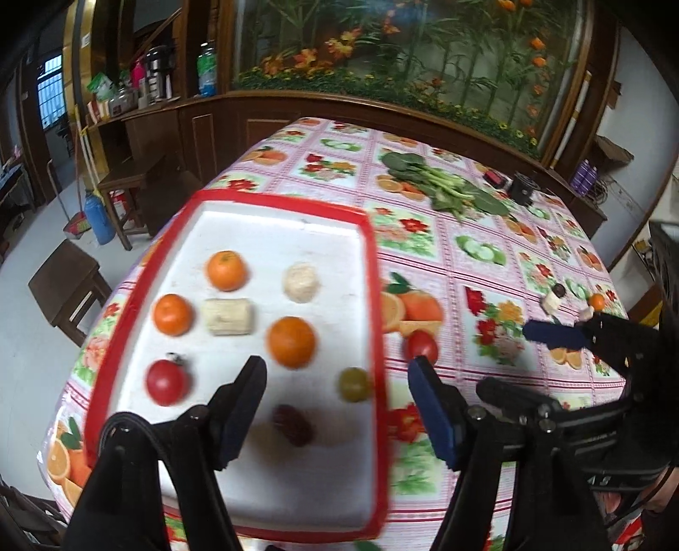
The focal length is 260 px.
Report the depth value at the red tomato. I need it in cm. Number only.
13.6
Determine whether the red-rimmed white tray or the dark red date is closer to the camera.
dark red date
How much jaw opening does the green fruit require in cm? Number only.
2.5
